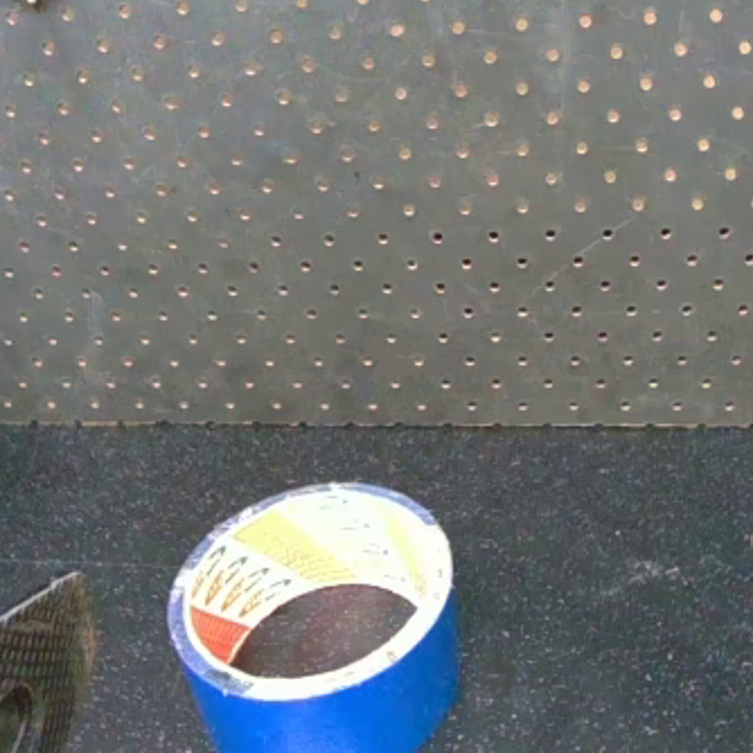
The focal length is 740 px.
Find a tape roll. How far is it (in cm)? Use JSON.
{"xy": [325, 562], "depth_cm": 29.4}
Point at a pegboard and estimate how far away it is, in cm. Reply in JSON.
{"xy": [632, 181], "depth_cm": 31.8}
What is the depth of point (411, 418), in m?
0.387
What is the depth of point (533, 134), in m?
0.313
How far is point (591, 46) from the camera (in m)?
0.295
